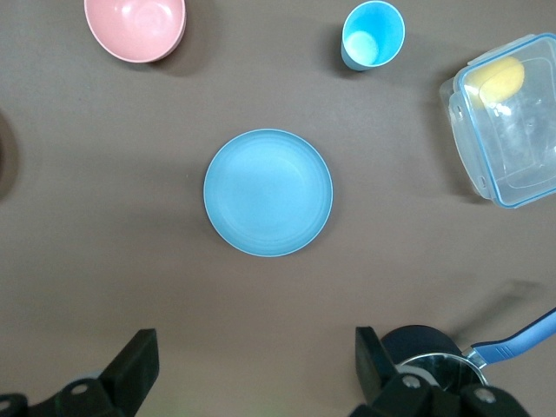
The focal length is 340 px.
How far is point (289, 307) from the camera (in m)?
0.578
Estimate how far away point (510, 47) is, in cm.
42.0
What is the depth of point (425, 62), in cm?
49.4
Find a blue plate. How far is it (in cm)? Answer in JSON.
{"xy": [267, 182], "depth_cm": 53.1}
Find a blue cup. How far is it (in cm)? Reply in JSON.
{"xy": [373, 34], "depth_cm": 47.6}
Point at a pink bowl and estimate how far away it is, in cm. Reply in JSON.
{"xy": [140, 30], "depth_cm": 48.4}
